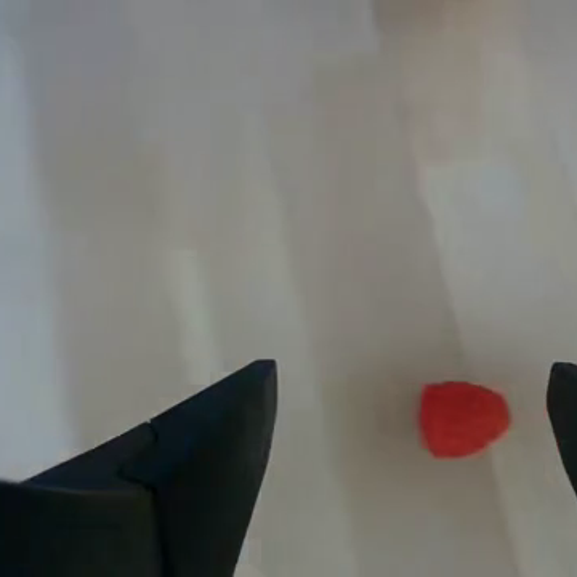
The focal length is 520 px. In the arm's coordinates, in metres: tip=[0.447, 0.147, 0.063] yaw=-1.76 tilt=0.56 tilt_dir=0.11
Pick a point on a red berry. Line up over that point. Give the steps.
Red berry: pixel (462, 419)
Spot straight below the gripper: (434, 387)
Gap right in the image ≈ 0.008 m
Gap up in the image ≈ -0.010 m
Image right, in the arm's axes = (cos(yaw), sin(yaw)) = (cos(-1.76), sin(-1.76)) = (-0.188, -0.982)
Image up, in the arm's axes = (-sin(yaw), cos(yaw)) = (0.982, -0.188)
Move = gap right × image right + gap up × image up = 0.008 × (-0.188, -0.982) + (-0.010) × (0.982, -0.188) = (-0.011, -0.006) m
New position = tip + move = (0.447, 0.147) + (-0.011, -0.006) = (0.436, 0.141) m
Length of the move = √((-0.011)² + (-0.006)²) = 0.013 m
Lined up already (within 0.02 m)? 0.013 < 0.02, so yes
